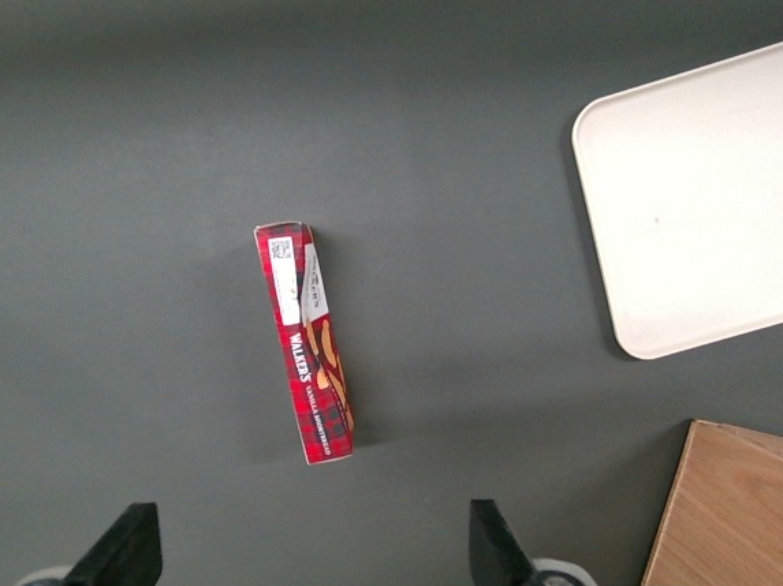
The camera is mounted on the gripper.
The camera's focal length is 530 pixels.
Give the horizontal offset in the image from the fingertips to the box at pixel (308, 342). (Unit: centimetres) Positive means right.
-2.2

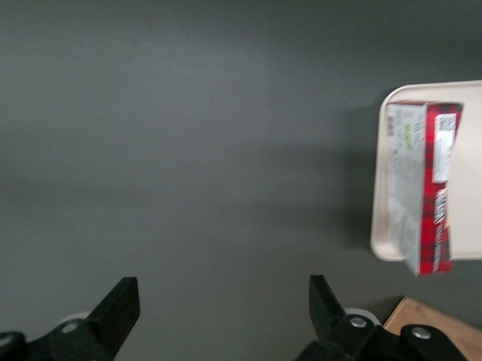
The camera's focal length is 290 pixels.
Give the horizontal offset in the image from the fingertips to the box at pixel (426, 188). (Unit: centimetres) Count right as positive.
+22.6

